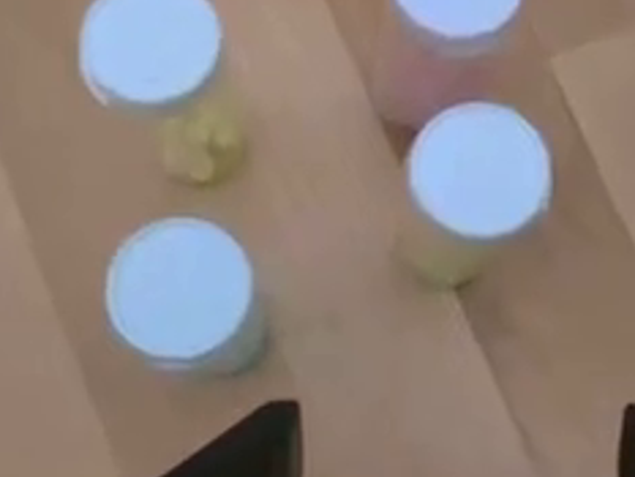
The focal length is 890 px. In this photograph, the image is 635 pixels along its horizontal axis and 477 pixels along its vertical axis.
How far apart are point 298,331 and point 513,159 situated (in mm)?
78

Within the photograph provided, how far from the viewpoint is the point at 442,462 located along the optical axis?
8.11 inches

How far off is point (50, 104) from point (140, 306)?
0.095m

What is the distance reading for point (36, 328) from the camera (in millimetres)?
217

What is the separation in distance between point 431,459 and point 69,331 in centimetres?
9.2

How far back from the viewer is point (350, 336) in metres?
0.215

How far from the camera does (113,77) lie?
167 mm

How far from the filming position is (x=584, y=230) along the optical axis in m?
0.220

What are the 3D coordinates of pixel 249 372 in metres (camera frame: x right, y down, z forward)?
(-0.016, 0.032, 0.213)

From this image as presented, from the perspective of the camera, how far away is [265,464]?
0.092 metres

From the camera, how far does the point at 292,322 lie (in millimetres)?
216

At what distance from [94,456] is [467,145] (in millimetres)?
115

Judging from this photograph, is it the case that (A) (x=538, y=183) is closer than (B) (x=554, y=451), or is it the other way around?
(A) (x=538, y=183)

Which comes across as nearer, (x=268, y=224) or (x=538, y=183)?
(x=538, y=183)

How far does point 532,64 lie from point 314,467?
4.62 inches

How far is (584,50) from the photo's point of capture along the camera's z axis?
0.761 ft

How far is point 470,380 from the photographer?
0.211 metres

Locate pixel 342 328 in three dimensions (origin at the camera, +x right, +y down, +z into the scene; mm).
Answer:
(6, 22, 215)

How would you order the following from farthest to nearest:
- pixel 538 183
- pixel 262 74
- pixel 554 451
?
pixel 262 74
pixel 554 451
pixel 538 183

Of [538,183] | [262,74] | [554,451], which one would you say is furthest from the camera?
[262,74]

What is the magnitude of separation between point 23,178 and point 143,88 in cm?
7.4

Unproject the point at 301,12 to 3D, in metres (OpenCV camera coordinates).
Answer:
(-0.004, -0.059, 0.237)
